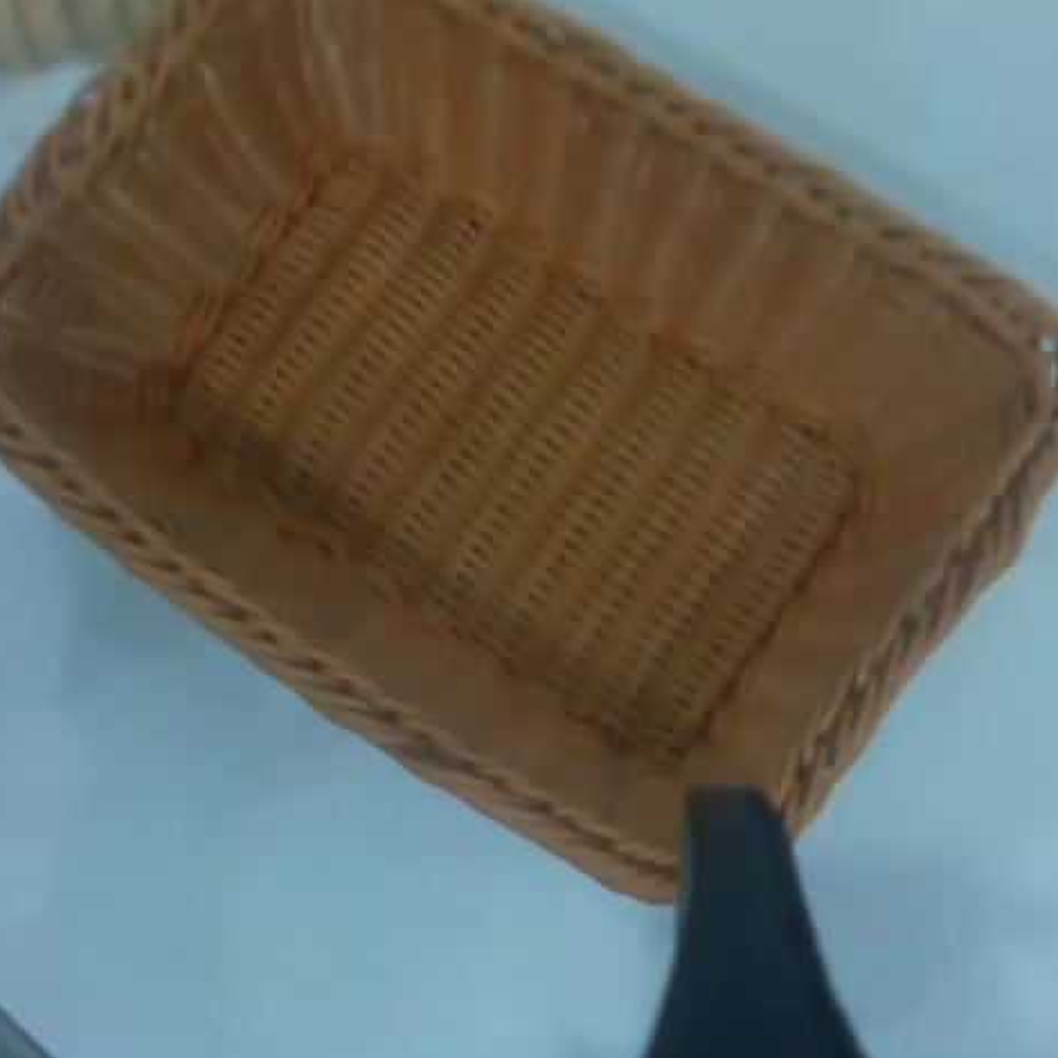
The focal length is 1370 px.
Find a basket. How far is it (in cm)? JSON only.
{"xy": [291, 667], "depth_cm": 37.6}
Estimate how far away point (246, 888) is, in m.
0.449
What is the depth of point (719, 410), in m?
0.459
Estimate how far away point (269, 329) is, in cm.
47.9
